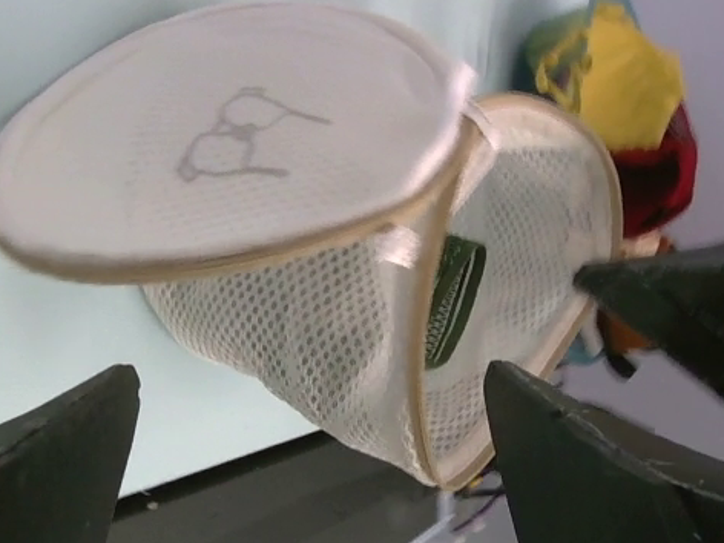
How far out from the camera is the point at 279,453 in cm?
35.3

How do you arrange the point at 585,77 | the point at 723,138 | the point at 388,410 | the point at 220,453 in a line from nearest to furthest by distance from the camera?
the point at 388,410
the point at 220,453
the point at 585,77
the point at 723,138

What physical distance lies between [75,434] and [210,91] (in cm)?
13.7

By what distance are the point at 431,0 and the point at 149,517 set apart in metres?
0.384

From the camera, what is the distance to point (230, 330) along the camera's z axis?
0.230m

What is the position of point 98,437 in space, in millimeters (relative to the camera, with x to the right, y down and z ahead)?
(-54, 34, 117)

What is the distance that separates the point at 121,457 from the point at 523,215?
0.222 m

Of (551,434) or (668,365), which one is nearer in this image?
(551,434)

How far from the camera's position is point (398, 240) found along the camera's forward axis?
0.174m

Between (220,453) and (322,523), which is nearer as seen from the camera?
(220,453)

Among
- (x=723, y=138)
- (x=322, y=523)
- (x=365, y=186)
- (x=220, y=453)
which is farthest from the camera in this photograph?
(x=723, y=138)

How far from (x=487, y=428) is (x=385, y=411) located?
0.310 feet

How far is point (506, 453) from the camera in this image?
0.444 ft

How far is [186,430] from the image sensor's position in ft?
0.937

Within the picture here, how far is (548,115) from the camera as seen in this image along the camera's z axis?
255mm

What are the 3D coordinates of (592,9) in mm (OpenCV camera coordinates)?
(201, -229, 553)

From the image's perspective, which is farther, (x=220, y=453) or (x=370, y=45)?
(x=220, y=453)

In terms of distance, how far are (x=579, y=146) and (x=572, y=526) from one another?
202mm

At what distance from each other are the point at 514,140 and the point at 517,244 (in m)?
0.056

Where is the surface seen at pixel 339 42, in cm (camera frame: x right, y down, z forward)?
(-0.8, -8.1, 21.4)

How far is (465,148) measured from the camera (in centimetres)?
17.9

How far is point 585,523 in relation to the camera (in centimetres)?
9.7

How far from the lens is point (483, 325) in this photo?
11.93 inches
